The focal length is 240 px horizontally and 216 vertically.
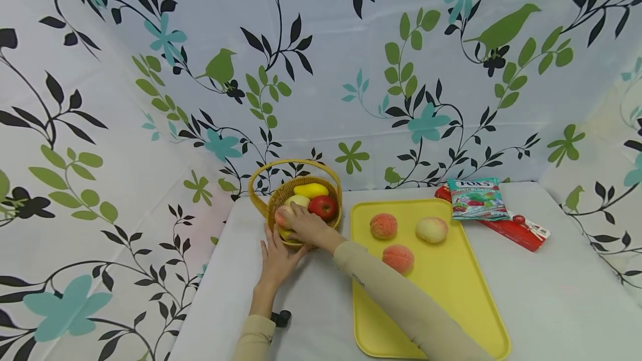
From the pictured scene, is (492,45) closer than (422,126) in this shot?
Yes

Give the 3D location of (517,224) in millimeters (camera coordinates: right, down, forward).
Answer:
(494, 126, 622)

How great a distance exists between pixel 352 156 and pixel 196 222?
1.647 feet

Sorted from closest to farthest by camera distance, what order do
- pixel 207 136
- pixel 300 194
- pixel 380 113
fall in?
1. pixel 380 113
2. pixel 207 136
3. pixel 300 194

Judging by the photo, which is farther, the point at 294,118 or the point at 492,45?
the point at 294,118

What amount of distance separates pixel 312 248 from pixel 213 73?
1.786ft

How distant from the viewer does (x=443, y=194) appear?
2.422ft

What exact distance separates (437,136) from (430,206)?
0.237 meters

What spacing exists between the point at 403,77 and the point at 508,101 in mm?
258

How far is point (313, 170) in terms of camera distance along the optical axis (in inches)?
31.41

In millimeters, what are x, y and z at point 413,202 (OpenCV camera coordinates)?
(279, 77, 770)

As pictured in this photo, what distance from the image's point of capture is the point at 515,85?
53.0cm

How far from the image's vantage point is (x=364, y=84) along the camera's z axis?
55.4cm

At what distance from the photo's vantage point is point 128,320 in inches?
19.32

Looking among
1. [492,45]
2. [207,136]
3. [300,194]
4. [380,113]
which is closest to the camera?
[492,45]

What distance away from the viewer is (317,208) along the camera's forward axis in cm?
71.6

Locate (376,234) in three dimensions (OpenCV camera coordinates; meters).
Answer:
(0.139, 0.164, 0.658)

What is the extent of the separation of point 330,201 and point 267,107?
33.5 cm

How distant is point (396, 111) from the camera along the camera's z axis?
0.607 meters

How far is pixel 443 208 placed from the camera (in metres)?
0.722

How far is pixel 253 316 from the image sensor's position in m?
0.491

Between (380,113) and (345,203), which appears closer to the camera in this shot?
(380,113)

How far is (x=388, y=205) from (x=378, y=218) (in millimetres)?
120
